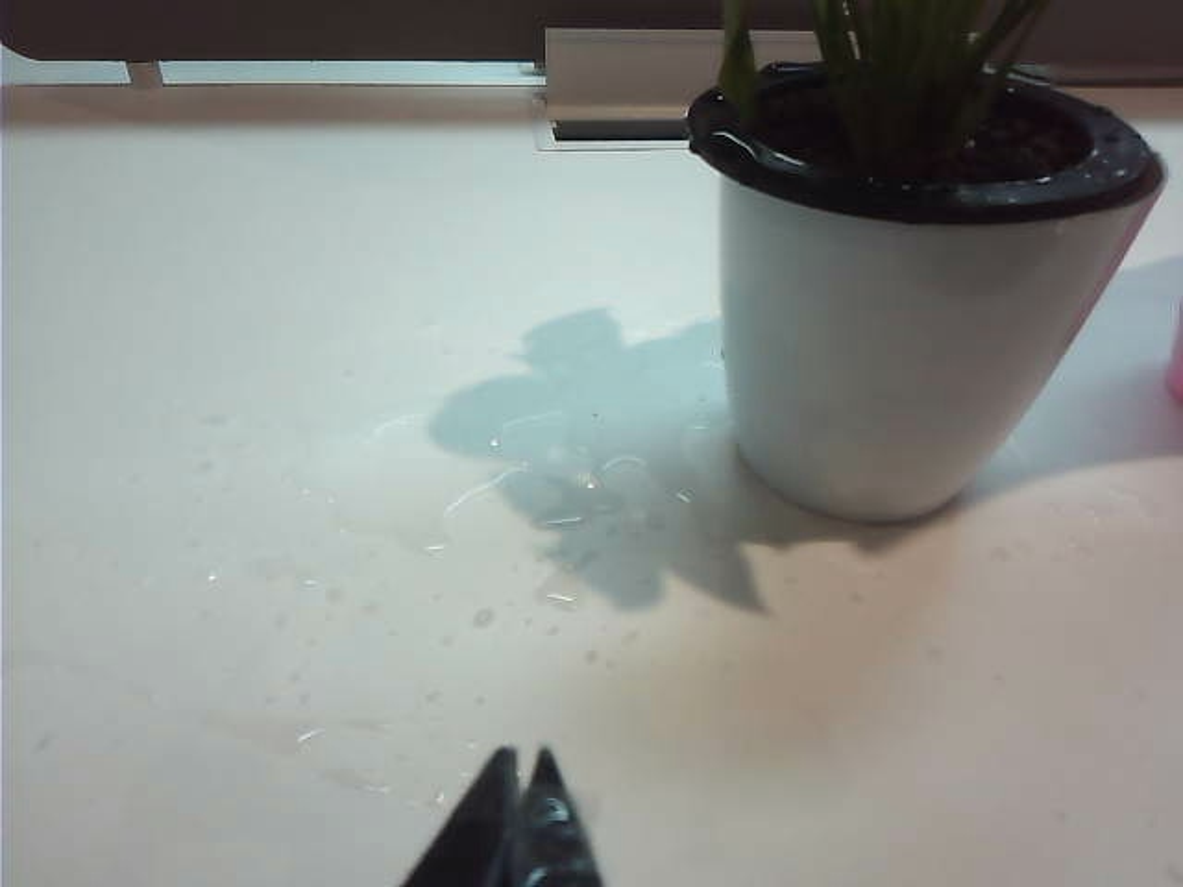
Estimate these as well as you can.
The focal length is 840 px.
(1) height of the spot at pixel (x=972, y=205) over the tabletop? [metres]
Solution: It's 0.130 m up.
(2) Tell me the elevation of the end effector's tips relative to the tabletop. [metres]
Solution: The tips are 0.119 m up.
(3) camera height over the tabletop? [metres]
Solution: The camera is at 0.208 m.
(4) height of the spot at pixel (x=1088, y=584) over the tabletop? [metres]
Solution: It's 0.000 m up.
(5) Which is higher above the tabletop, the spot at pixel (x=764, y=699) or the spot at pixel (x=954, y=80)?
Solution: The spot at pixel (x=954, y=80) is higher.
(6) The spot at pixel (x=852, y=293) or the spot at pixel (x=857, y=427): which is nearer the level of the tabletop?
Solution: The spot at pixel (x=857, y=427) is lower.
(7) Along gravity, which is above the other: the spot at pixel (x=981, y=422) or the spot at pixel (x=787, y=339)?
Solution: It's the spot at pixel (x=787, y=339).
